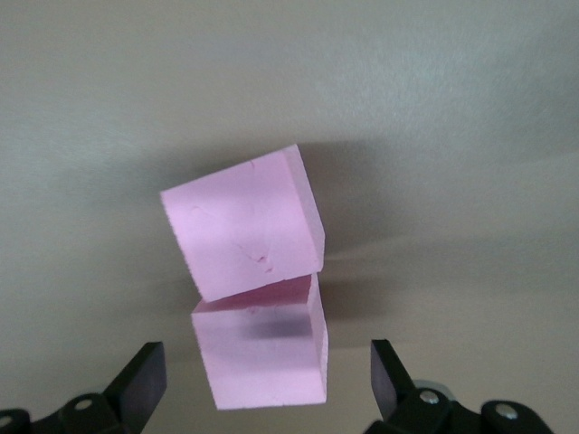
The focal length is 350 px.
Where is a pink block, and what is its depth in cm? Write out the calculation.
Location: (246, 221)
Edge pixels: (228, 168), (267, 284)
Size in the image = √((267 − 228)² + (284 − 168)²) = 122 px
Physical size ≈ 5.9 cm
Depth = focal length × physical size / size in the image = 350 × 5.9 / 122 = 16.9 cm
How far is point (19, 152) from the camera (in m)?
0.231
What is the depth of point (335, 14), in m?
0.190
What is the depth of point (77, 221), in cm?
23.9
